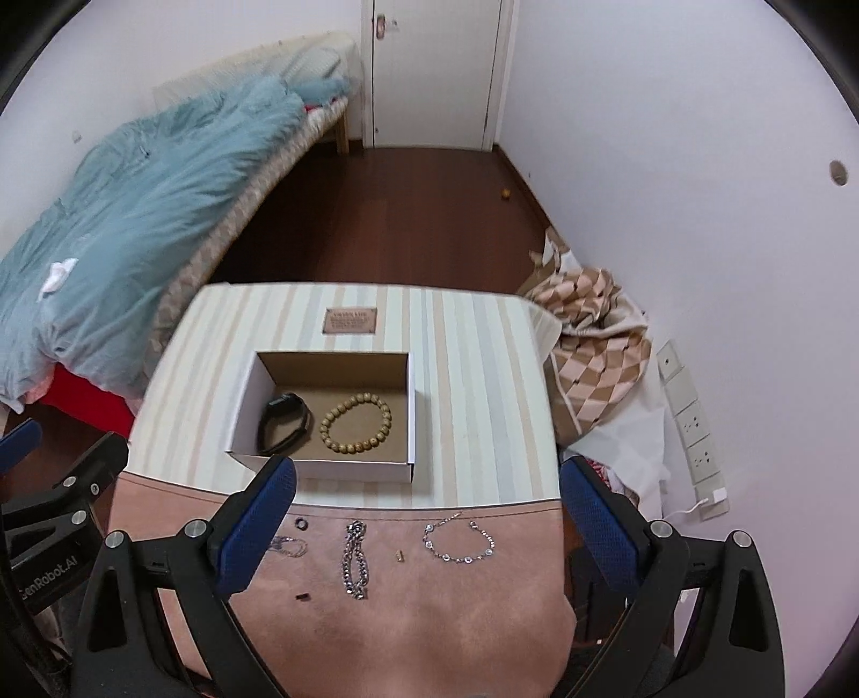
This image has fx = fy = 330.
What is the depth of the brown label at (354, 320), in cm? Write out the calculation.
Real size ≈ 7.6 cm
Edge pixels: (323, 321), (376, 320)
Apparent size = √((376 − 323)² + (321 − 320)²) = 53 px
Distance = focal length × real size / apparent size = 330 × 7.6 / 53 = 47.3 cm
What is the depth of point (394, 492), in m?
0.328
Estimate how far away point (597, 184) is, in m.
0.916
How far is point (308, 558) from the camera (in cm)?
27.9
